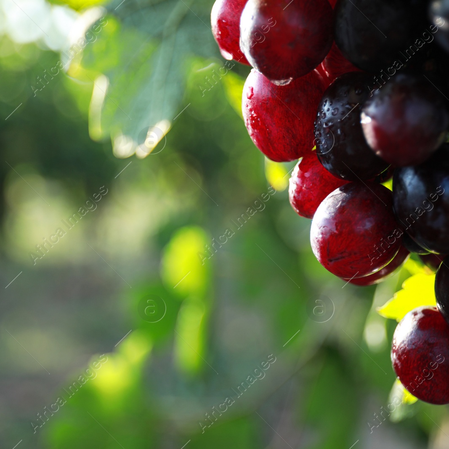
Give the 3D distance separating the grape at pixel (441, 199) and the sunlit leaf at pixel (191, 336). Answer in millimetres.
323 millimetres
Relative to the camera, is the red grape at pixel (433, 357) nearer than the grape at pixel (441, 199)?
no
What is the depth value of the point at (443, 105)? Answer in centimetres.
13.0 centimetres
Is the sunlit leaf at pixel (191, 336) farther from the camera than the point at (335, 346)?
yes
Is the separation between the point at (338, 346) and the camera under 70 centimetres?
yes
